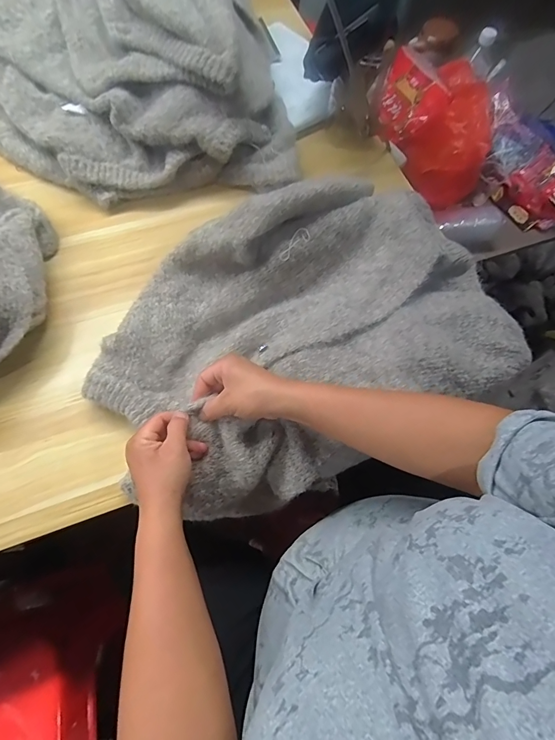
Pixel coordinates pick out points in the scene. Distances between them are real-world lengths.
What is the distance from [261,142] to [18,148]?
0.391 metres

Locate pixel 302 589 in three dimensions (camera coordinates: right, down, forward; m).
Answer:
(0.026, 0.234, 0.397)

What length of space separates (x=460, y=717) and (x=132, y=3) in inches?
32.31

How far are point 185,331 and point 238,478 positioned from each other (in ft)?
0.661

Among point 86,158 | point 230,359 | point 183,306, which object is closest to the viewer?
point 230,359

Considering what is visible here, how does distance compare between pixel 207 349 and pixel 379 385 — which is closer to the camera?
pixel 379 385

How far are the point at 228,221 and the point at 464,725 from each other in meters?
0.488

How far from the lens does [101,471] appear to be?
0.450 metres

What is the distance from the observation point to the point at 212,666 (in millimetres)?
318

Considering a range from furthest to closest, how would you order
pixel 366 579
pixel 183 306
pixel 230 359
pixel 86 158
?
pixel 86 158
pixel 183 306
pixel 230 359
pixel 366 579

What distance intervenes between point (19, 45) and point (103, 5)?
160 mm

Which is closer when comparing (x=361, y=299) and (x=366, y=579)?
(x=366, y=579)

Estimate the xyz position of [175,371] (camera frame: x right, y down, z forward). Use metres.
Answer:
(-0.132, 0.002, 0.484)

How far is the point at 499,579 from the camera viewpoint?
0.215 metres

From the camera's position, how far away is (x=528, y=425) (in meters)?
0.316

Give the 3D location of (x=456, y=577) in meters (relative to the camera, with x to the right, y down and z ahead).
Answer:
(0.114, 0.131, 0.236)

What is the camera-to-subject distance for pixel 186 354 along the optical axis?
49.3 cm

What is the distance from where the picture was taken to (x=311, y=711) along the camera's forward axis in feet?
0.725

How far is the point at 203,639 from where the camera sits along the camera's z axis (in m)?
0.327

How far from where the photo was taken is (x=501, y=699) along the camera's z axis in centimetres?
17.7

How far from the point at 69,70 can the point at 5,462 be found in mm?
585

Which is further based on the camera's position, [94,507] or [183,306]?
[183,306]

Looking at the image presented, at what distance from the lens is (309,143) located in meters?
0.686
